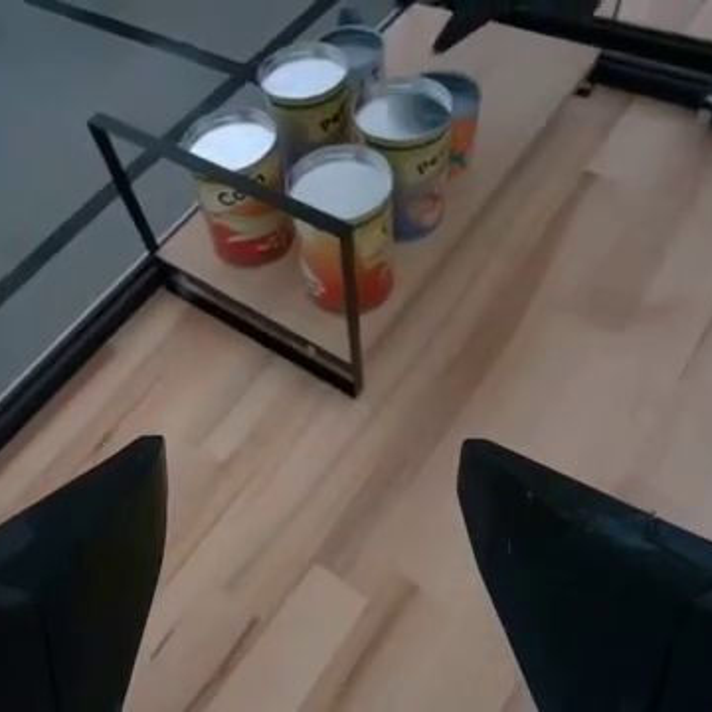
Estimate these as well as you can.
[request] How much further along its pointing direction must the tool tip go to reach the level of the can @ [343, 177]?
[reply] About 0.32 metres.
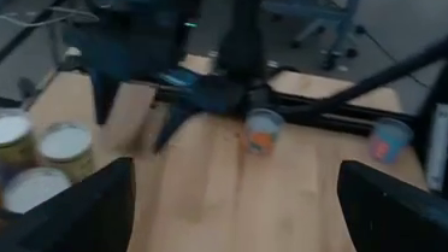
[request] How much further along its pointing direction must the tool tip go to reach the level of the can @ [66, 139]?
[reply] About 0.36 metres.
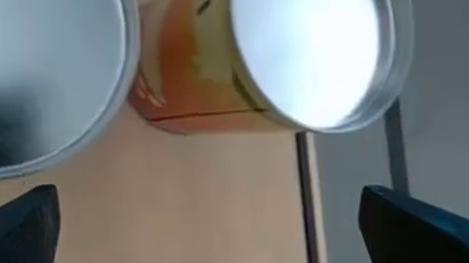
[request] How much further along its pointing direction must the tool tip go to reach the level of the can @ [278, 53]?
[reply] About 0.04 metres.
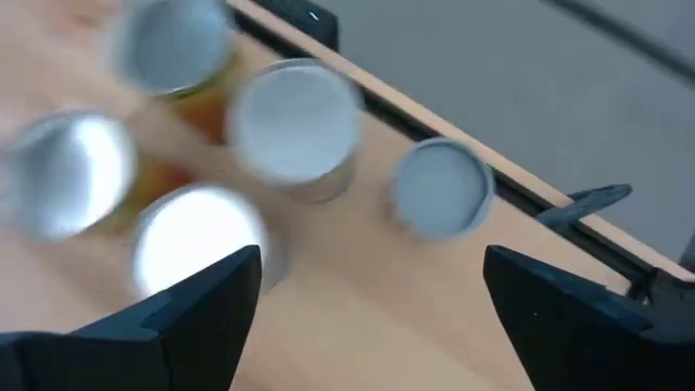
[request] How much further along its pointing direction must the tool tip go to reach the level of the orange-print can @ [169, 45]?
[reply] About 0.12 metres.
